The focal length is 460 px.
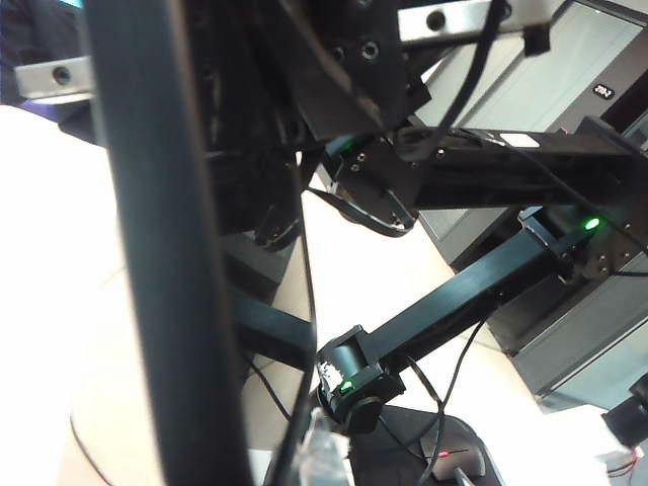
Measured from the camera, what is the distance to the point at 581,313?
367.5cm

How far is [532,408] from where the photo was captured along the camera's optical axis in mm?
3272

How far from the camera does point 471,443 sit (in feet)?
2.265

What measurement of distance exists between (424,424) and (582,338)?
11.562ft

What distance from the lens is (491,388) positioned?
10.042ft

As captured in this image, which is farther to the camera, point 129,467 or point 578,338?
point 578,338

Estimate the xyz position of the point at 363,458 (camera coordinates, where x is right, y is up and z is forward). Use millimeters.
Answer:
(37, -255, 551)

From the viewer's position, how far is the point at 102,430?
1.264 feet

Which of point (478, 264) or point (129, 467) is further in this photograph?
point (478, 264)

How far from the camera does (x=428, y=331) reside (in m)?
0.460

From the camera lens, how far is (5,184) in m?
0.525

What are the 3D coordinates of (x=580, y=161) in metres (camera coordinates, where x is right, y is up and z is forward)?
(0.196, 0.065, 0.365)

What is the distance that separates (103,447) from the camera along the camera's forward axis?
0.377m

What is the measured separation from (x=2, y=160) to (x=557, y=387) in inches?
162.21

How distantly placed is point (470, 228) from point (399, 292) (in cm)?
153.7

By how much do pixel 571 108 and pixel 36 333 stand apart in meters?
3.680

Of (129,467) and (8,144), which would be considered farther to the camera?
(8,144)

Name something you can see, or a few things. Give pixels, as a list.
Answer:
- cord (269, 389)
- broad blurred dark bar (167, 254)
